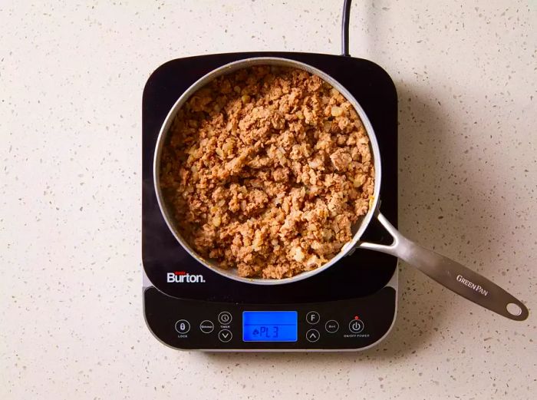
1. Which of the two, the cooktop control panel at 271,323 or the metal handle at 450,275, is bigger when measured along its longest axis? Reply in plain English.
It'd be the cooktop control panel.
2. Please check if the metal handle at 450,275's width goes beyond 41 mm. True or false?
false
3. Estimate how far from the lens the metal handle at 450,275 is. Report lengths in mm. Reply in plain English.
The camera is 898 mm from the metal handle at 450,275.
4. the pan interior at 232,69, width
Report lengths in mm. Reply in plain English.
Best guess: 257 mm.
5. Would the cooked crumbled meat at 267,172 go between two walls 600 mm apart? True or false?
true
